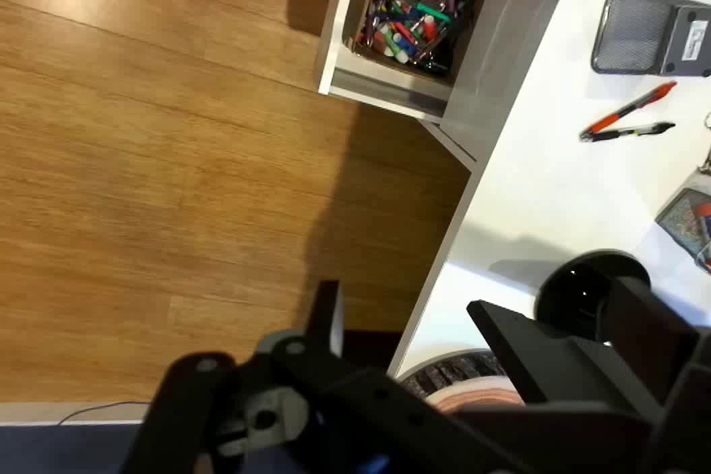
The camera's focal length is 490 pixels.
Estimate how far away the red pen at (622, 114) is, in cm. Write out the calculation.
Real span ~ 13.2 cm
Endpoints: (587, 135), (677, 83)
Apparent span = sqrt((677 - 587)**2 + (135 - 83)**2) = 104 px
Depth = focal length * real span / apparent span = 490 * 13.2 / 104 = 62.2 cm
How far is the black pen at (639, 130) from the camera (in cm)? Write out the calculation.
Real span ~ 14.0 cm
Endpoints: (581, 139), (675, 125)
Apparent span = sqrt((675 - 581)**2 + (139 - 125)**2) = 95 px
Depth = focal length * real span / apparent span = 490 * 14.0 / 95 = 72.2 cm
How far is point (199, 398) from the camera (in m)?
0.097
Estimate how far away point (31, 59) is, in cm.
116.2
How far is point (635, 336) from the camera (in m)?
0.141
